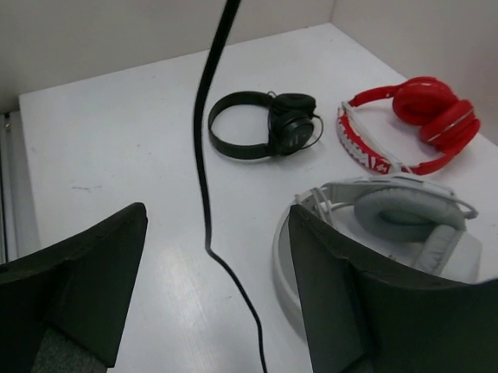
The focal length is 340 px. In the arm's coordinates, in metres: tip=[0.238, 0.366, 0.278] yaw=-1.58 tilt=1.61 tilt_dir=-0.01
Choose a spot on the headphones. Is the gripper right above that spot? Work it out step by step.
Headphones: pixel (291, 114)
Where the gripper would land: (217, 361)
Offset right in the image ≈ 0.099 m
Offset up in the image ≈ 0.301 m
Image right, in the arm's axes = (cos(yaw), sin(yaw)) = (cos(-1.58), sin(-1.58)) = (-0.009, -1.000)
Image up, in the arm's axes = (-sin(yaw), cos(yaw)) = (1.000, -0.009)
Move = offset right × image right + offset up × image up = 0.099 × (-0.009, -1.000) + 0.301 × (1.000, -0.009) = (0.300, -0.102) m
Target = tip + move = (0.238, 0.366) + (0.300, -0.102) = (0.538, 0.264) m
Length of the move = √(0.300² + (-0.102)²) = 0.317 m
Lined up (within 0.02 m)? 0.317 ≥ 0.02, so no
